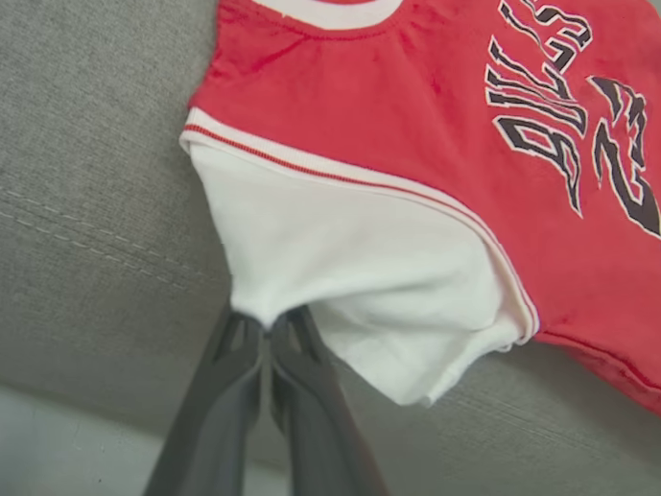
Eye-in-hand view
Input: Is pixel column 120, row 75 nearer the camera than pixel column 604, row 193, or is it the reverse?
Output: pixel column 120, row 75
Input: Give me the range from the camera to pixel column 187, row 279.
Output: roughly 17.5 cm
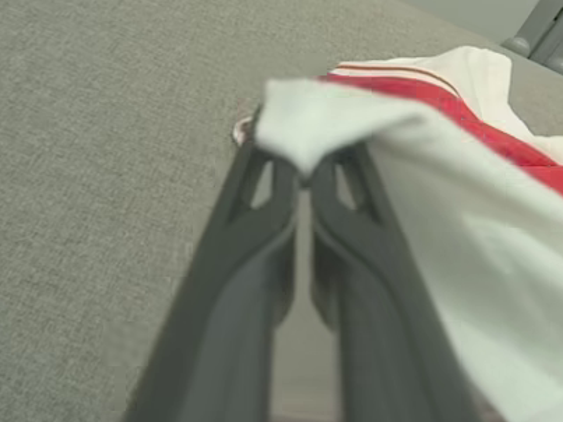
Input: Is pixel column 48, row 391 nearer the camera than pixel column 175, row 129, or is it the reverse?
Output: pixel column 48, row 391
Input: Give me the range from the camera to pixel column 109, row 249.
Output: roughly 25.1 cm
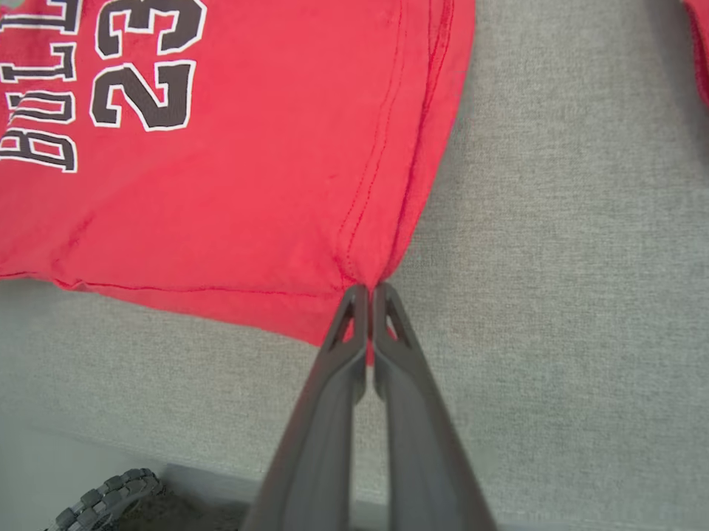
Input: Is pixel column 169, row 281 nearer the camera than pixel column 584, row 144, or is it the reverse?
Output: pixel column 584, row 144
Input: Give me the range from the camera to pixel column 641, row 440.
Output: roughly 16.5 cm
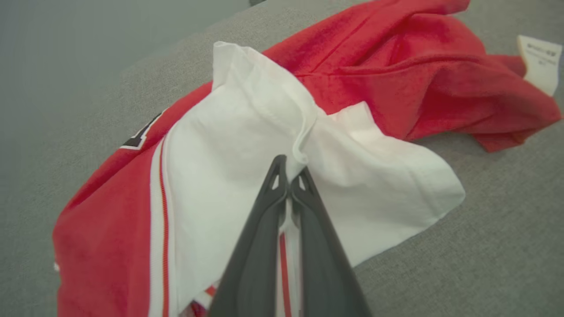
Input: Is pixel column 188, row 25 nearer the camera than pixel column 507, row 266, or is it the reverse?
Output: pixel column 507, row 266
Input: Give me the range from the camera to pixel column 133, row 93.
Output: roughly 25.5 cm
